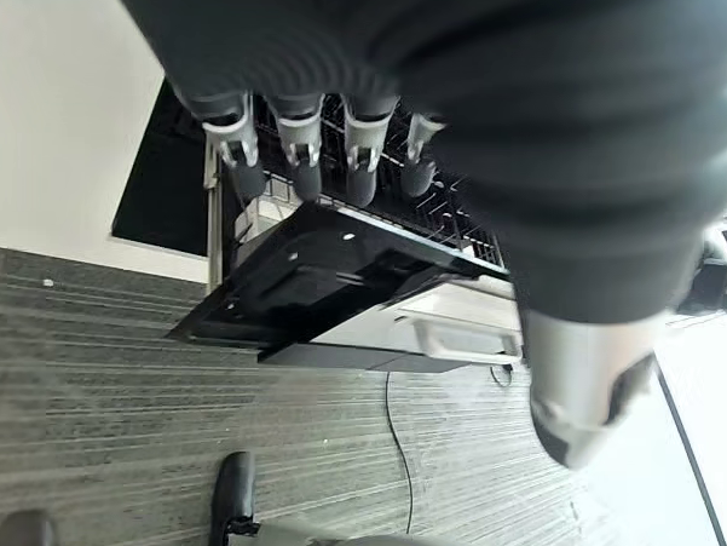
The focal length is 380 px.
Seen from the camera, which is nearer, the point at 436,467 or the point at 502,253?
the point at 502,253

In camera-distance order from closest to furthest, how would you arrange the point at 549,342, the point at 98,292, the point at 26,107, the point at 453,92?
the point at 453,92 < the point at 549,342 < the point at 26,107 < the point at 98,292

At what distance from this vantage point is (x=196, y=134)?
44.1 cm

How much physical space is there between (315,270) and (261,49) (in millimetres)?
198

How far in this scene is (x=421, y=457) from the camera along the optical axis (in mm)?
984

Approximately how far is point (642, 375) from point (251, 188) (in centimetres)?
15.5

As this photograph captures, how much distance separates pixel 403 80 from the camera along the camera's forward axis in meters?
0.066

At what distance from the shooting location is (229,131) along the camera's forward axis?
133mm

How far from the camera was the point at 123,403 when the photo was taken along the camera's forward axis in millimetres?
609

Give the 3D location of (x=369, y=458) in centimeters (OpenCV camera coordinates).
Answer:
(1.3, 44.2, 88.1)

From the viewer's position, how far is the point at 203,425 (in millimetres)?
674

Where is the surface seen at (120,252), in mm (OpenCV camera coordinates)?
(-423, -35, 657)

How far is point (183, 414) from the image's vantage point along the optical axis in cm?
65.9

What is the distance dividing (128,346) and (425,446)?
0.758 metres

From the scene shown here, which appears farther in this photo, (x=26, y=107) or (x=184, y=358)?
(x=184, y=358)

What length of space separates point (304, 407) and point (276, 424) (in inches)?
2.94

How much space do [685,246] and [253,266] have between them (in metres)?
0.231

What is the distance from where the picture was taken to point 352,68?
0.073 meters

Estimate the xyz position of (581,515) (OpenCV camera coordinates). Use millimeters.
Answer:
(816, 910, 1381)

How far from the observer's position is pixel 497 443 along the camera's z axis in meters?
1.216

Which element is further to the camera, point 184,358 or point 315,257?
point 184,358

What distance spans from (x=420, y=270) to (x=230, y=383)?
0.590m

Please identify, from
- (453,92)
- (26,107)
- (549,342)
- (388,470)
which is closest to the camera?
(453,92)
